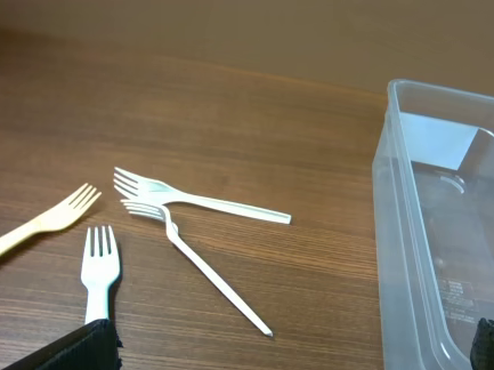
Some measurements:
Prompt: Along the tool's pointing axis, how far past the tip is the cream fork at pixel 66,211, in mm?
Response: 204

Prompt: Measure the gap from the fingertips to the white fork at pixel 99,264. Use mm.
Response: 230

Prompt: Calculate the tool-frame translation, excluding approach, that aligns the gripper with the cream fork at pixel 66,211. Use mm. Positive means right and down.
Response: [-193, 67]

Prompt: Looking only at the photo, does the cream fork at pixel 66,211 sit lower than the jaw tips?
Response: no

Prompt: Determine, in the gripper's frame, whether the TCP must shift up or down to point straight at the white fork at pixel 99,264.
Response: down

